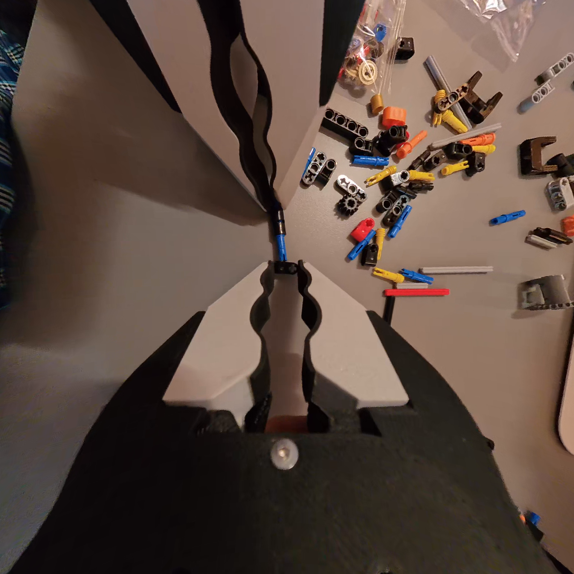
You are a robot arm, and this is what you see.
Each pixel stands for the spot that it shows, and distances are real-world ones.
The segment joining the spot at pixel (510, 474) and the spot at pixel (522, 420) has a length of 4.3 cm.
Between the spot at pixel (142, 401) and the spot at pixel (302, 422), the one that comes first in depth is the spot at pixel (142, 401).
From where the picture was taken, the spot at pixel (22, 460) is about 13.8 cm away.
The camera is separated from the spot at pixel (70, 17) by 13.5 cm.
The spot at pixel (510, 474) appears at a camera distance of 18.6 cm.
